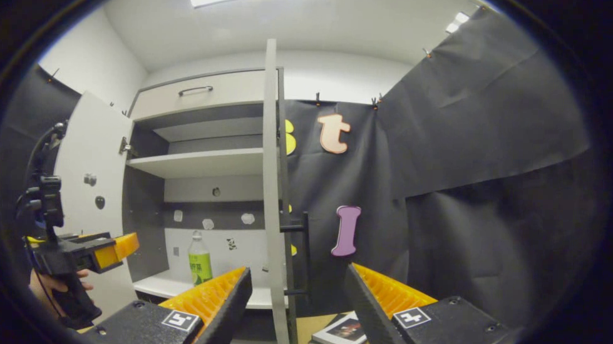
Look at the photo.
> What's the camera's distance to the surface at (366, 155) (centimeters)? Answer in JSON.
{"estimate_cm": 106.7}
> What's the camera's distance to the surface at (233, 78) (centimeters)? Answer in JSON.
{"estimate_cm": 54.1}
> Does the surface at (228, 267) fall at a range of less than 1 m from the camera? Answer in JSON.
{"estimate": true}
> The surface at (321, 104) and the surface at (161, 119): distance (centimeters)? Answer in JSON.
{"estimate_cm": 92.2}
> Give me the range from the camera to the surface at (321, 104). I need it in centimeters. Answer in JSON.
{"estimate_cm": 118.4}
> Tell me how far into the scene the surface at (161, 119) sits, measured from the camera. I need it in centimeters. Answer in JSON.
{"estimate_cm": 49.7}
